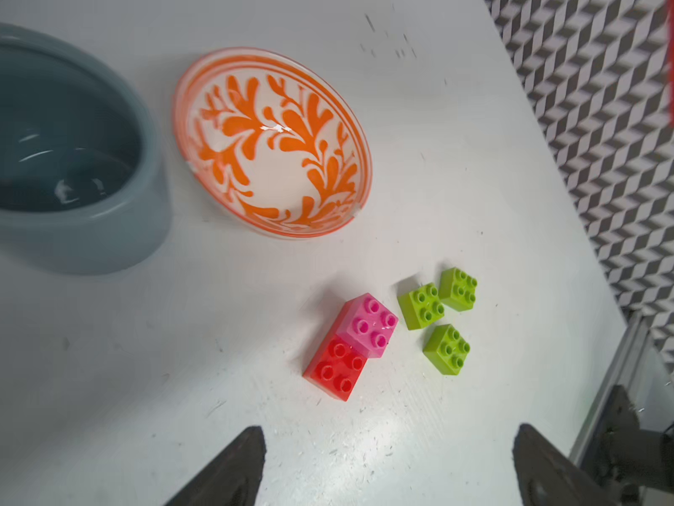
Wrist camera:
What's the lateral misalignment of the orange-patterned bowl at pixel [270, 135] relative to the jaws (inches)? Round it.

Looks like 3 in left.

